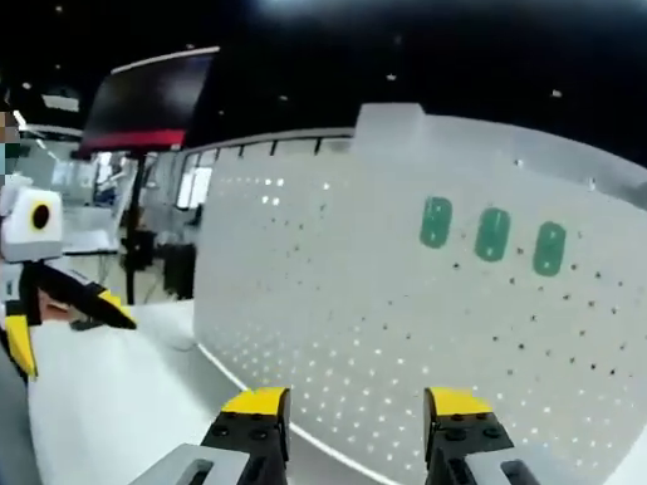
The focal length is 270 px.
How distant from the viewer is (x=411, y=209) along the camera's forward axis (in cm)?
23.3

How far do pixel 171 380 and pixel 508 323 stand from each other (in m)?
0.474

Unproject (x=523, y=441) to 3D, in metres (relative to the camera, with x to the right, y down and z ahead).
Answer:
(0.180, 0.183, 0.140)

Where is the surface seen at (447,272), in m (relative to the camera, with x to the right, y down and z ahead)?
(0.106, 0.024, 0.209)

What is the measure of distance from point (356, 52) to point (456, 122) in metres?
1.287

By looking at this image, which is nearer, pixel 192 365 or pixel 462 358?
pixel 462 358

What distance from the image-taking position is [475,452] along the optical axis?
44mm

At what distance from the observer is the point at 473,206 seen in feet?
0.650

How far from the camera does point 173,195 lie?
14.419 ft

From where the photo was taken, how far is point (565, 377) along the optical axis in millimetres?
130

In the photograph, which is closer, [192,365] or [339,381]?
[339,381]

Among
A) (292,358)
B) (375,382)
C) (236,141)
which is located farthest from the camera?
(236,141)

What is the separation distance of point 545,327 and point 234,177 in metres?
0.453

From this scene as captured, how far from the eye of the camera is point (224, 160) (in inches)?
17.39

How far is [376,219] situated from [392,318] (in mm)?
97

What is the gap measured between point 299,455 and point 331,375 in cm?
12.8

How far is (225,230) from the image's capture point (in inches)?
16.43

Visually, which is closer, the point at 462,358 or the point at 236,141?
the point at 462,358

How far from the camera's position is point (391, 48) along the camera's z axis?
1827 millimetres

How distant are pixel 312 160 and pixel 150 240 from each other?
4.091 m

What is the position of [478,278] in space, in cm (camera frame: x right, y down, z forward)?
(12.7, 2.8, 19.2)

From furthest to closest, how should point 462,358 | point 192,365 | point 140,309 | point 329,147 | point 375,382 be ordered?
point 329,147 → point 140,309 → point 192,365 → point 375,382 → point 462,358

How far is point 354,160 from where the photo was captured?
274 mm
